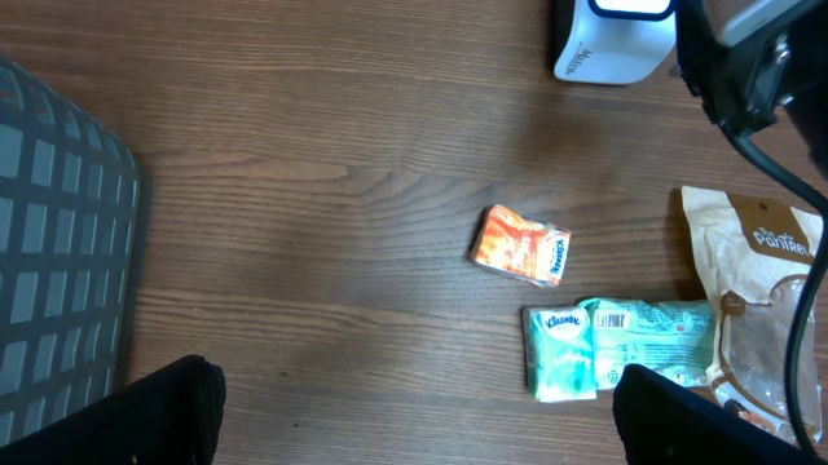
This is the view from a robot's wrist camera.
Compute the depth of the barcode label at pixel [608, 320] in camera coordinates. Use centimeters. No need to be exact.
Approximately 36 centimeters.
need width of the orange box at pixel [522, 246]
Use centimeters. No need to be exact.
5 centimeters
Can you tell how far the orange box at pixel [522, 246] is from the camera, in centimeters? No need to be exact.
35 centimeters, roughly.
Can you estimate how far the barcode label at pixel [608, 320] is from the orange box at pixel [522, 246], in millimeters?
About 99 millimeters.
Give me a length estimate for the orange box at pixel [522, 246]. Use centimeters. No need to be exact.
Looks like 7 centimeters.
